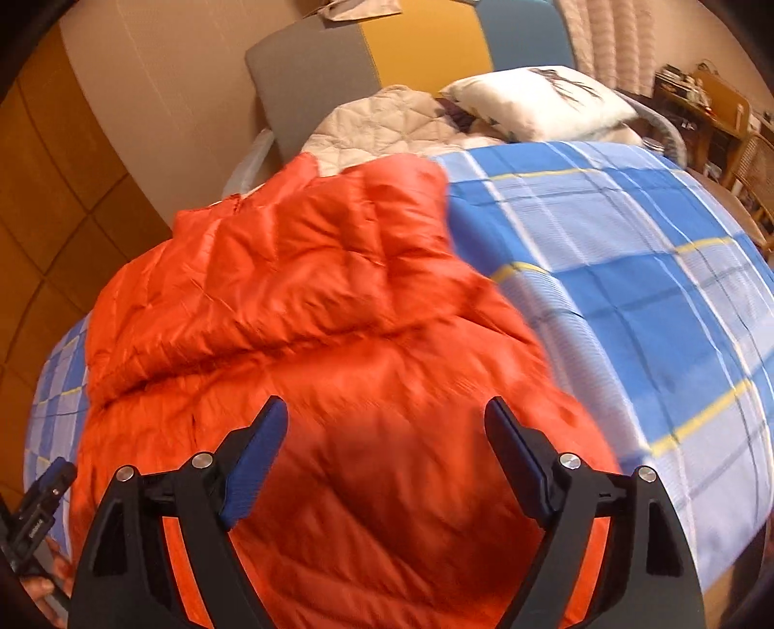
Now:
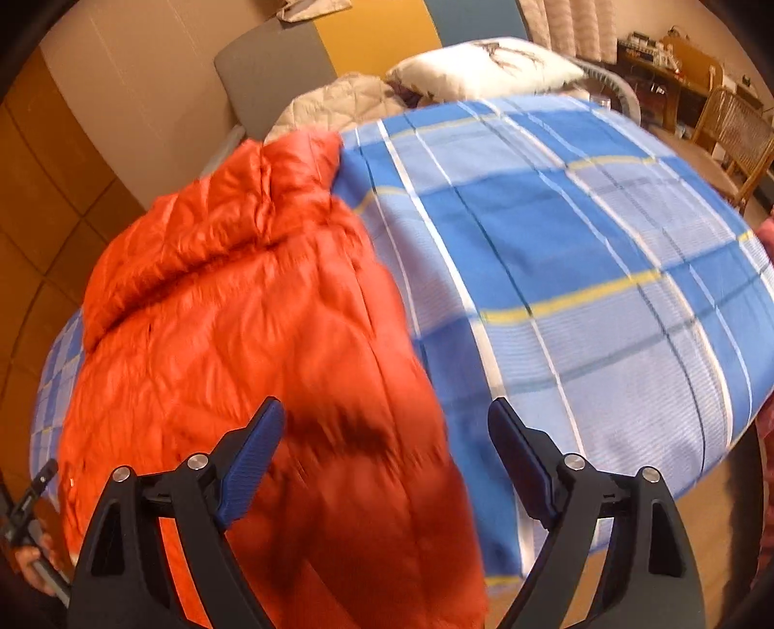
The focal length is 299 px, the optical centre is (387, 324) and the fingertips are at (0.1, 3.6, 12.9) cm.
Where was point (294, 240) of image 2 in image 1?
[443, 341]
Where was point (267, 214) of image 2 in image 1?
[385, 285]
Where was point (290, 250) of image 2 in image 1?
[442, 358]
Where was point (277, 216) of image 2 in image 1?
[397, 288]
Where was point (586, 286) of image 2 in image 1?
[708, 404]
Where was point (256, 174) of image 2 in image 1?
[361, 219]
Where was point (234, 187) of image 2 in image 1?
[326, 234]
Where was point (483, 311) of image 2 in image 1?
[651, 446]
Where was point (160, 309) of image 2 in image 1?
[206, 392]
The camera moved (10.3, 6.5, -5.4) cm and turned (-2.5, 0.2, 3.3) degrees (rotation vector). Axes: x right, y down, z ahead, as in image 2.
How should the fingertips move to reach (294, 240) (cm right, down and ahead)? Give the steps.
In image 1: (443, 341)
Lens distortion: small
With the camera's turn undone = (443, 341) rotated by (2.5, -0.2, -3.3) degrees = (442, 325)
Disparity in x = 442 - 294 = 148 px
Pixels from centre = 442 - 387 = 55 px
Depth = (focal length * move right - pixels from centre * move ahead) / disparity = (299 * 10.3 - 55 * (-5.4)) / 148 = (3079.7 - (-297)) / 148 = 3376.7 / 148 = 22.8 cm
Right of the camera ≈ -7.5 cm
Down from the camera ≈ -6.8 cm
Offset = (right, down, depth) - fingertips = (-7.5, -6.8, 22.8) - (0.1, 3.6, 12.9) = (-7.6, -10.4, 9.9) cm
Between the fingers? no
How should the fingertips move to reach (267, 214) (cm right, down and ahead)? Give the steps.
In image 1: (385, 285)
Lens distortion: too large to triangulate
Depth by eye ≈ 23.6 cm
Right of the camera ≈ -10.6 cm
Down from the camera ≈ -9.8 cm
Offset = (right, down, depth) - fingertips = (-10.6, -9.8, 23.6) - (0.1, 3.6, 12.9) = (-10.7, -13.4, 10.7) cm
Between the fingers? no
